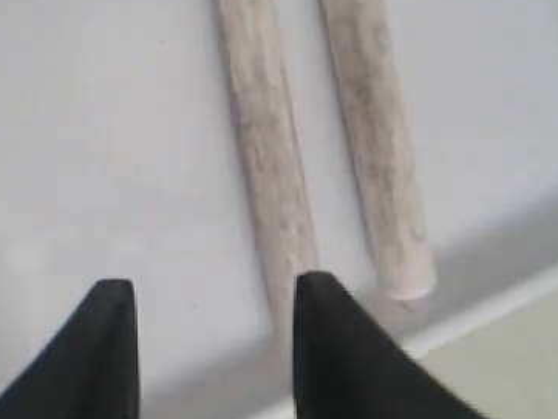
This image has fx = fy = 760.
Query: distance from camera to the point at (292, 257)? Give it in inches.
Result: 8 inches
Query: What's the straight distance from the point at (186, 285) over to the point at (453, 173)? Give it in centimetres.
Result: 8 centimetres
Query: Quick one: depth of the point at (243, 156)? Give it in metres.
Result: 0.20 metres
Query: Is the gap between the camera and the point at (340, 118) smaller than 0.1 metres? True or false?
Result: false
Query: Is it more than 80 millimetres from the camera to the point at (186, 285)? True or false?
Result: true
